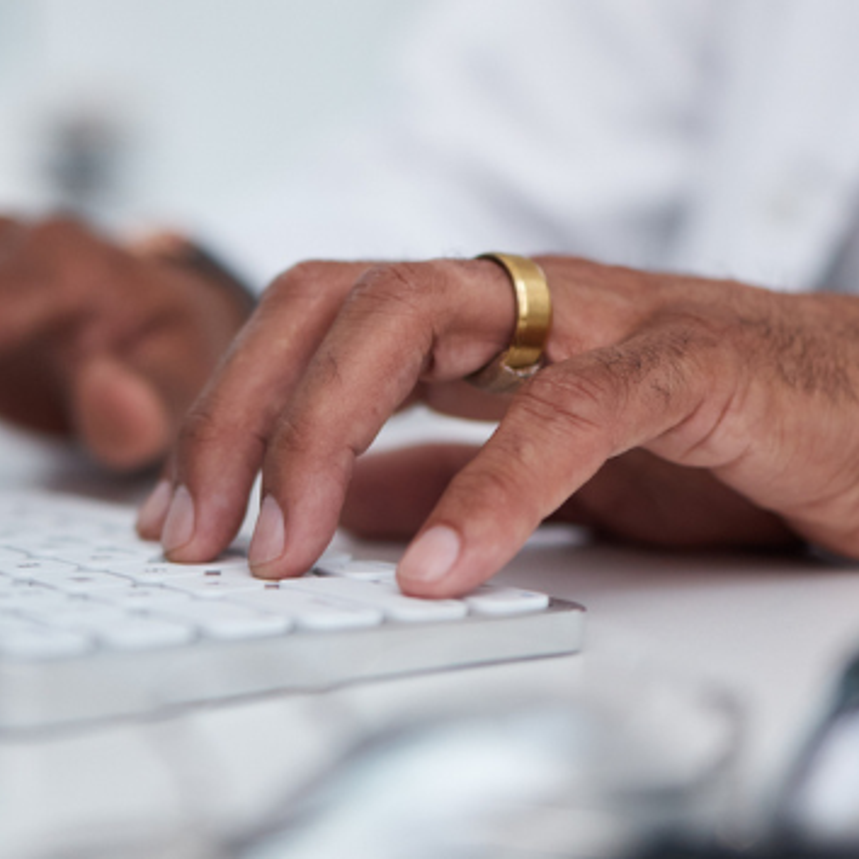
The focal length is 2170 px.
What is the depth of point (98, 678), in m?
0.282
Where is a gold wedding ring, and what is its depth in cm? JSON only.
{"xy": [525, 326], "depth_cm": 38.9}
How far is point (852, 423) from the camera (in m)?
0.379
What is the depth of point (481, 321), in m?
0.389
